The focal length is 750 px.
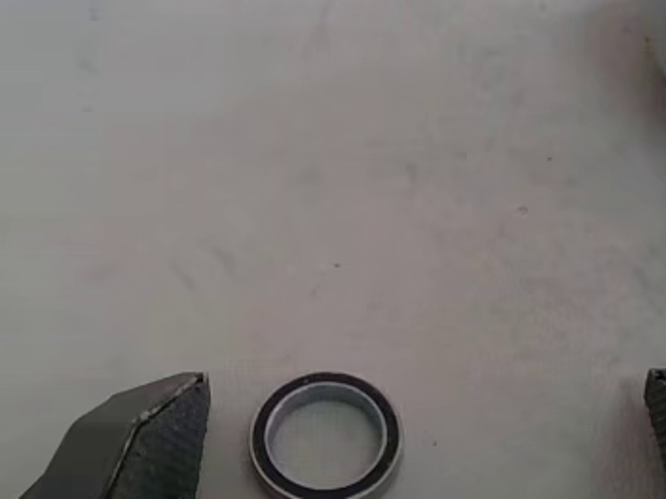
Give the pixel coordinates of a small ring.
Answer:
(325, 439)

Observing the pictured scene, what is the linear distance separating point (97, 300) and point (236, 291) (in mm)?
23

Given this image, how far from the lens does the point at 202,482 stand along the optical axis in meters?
0.097

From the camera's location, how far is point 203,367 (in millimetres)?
111

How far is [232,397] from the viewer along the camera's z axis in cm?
10.7

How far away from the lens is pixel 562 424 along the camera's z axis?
0.334ft

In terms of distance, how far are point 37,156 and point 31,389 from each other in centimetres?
5.6

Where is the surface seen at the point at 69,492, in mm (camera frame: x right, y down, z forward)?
(-25, 23, 69)

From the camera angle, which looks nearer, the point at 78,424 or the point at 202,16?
the point at 78,424

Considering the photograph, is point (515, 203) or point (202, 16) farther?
point (202, 16)

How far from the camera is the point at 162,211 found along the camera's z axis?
0.442 ft

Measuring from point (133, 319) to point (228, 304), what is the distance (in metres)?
0.015

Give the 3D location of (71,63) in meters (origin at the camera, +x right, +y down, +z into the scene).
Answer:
(-0.058, -0.041, 0.169)

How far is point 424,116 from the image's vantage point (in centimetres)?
15.0

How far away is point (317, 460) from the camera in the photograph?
0.099 m

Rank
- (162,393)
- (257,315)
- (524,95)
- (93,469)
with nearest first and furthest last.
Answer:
(93,469), (162,393), (257,315), (524,95)

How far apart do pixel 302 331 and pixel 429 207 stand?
3.4 centimetres

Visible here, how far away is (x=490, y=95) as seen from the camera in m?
0.154
